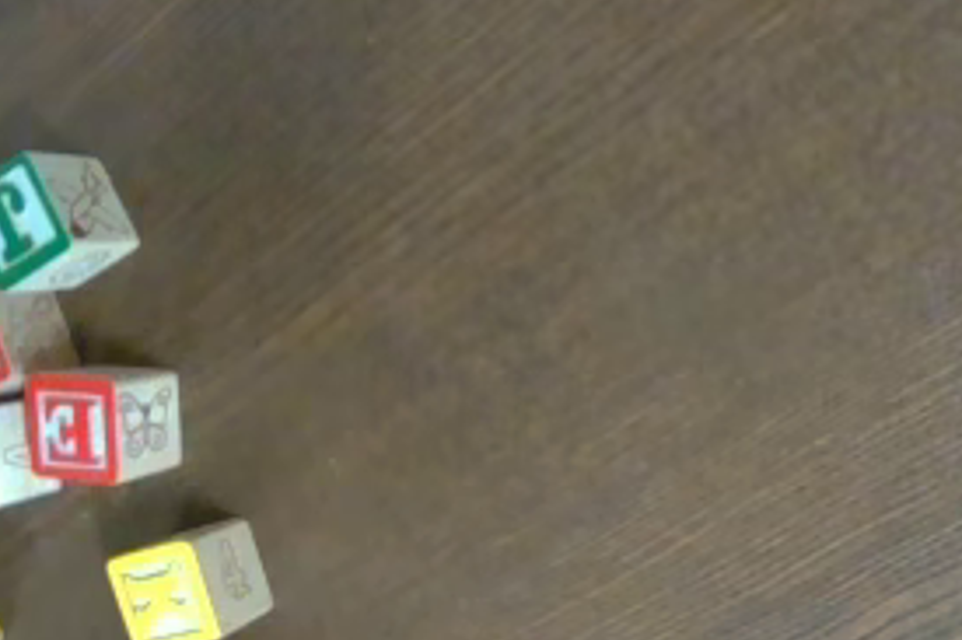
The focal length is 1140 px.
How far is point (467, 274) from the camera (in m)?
0.318
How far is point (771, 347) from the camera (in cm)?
29.9
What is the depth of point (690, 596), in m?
0.316
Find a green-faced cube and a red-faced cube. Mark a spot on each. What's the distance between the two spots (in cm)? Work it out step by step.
Green-faced cube: pixel (43, 215), depth ≈ 31.5 cm
Red-faced cube: pixel (106, 407), depth ≈ 32.1 cm
Offset in the image plane ≈ 5.6 cm
Depth offset = 32.1 - 31.5 = 0.6 cm
Distance = √(offset in the image plane² + depth offset²) = √(5.6² + 0.6²) = 5.6 cm
